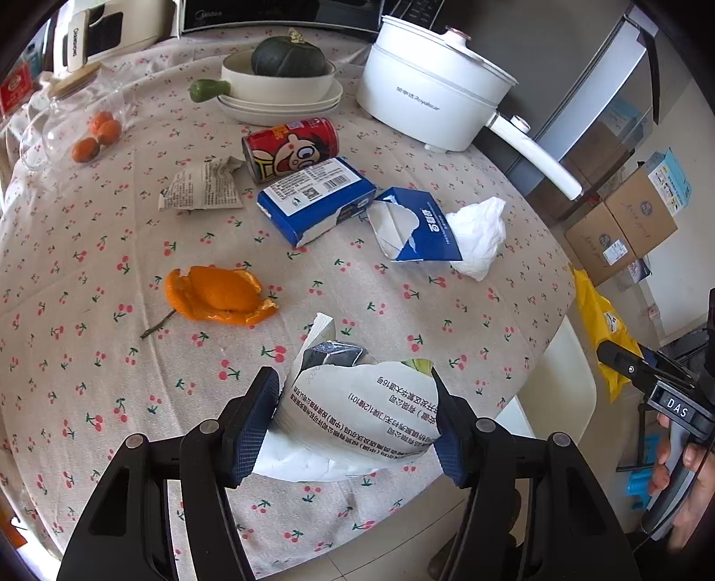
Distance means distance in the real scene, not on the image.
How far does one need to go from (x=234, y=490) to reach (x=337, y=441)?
0.353ft

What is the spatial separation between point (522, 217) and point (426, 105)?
0.747ft

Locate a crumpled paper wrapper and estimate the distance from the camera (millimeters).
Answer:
[201, 188], 194 millimeters

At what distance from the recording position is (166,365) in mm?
154

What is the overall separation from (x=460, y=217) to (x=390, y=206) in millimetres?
68

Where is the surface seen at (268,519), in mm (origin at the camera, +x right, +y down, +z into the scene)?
(-52, 139, 129)

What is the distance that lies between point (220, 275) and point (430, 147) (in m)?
0.363

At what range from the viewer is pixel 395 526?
0.394 metres

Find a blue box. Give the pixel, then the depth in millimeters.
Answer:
(313,201), 213 millimeters

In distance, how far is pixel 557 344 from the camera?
39.0 cm

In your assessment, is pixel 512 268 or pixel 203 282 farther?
pixel 512 268

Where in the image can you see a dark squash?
(288, 58)

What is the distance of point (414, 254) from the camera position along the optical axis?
21.9cm

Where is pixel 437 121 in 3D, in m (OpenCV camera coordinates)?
(0.124, -0.255, 0.312)

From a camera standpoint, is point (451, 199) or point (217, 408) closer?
point (217, 408)

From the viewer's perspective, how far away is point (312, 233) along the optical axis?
0.218 m

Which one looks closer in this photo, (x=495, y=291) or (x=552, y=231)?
(x=495, y=291)

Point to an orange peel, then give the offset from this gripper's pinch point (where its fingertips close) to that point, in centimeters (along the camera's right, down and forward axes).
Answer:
[219,295], offset (-8.7, -3.9, 3.9)

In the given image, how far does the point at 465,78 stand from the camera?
0.799 feet

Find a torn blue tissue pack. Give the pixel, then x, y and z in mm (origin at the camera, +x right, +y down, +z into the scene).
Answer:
(416,233), at (58, -59, 227)

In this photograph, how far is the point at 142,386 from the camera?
0.464 ft

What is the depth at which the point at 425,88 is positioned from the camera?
27.2 centimetres

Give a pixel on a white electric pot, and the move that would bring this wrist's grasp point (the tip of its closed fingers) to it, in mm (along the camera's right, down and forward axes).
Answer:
(429, 98), offset (108, -307, 152)
